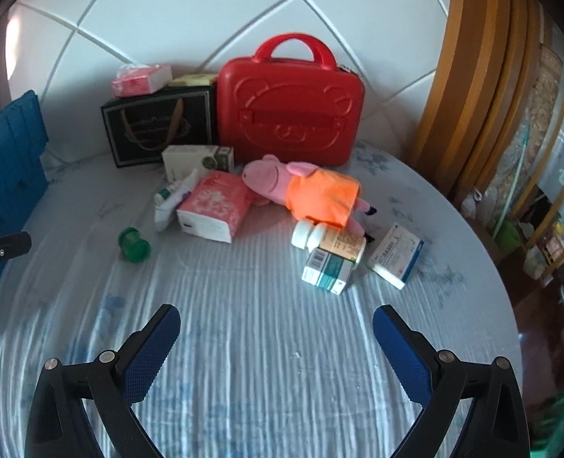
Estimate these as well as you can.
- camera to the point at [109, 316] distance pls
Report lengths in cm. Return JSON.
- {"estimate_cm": 24.2}
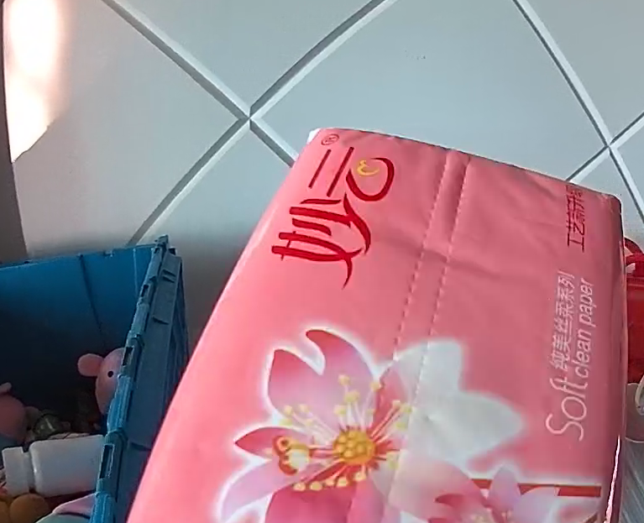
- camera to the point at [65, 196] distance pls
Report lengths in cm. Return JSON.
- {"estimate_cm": 70.0}
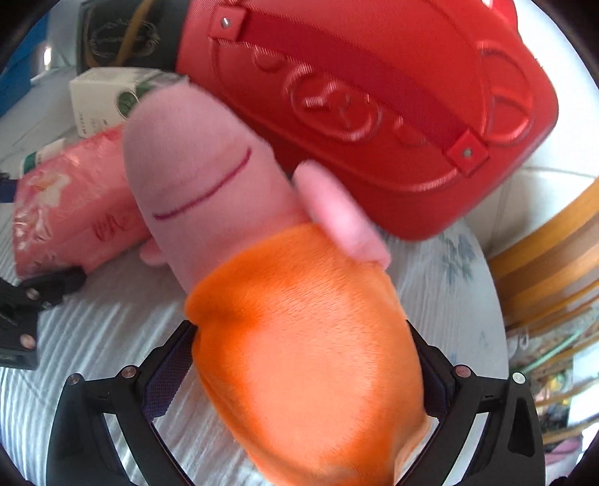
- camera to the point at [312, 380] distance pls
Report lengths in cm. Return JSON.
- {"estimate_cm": 7.0}
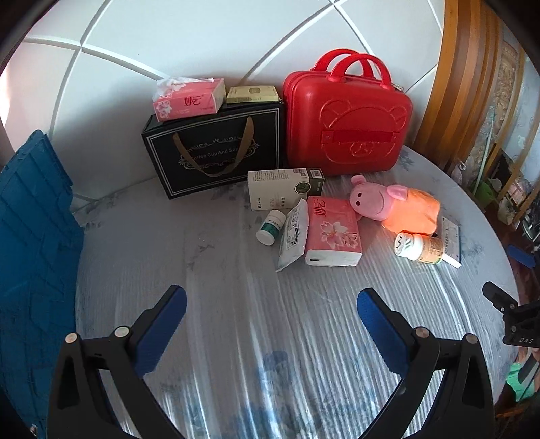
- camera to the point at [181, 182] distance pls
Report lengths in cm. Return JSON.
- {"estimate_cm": 42.0}
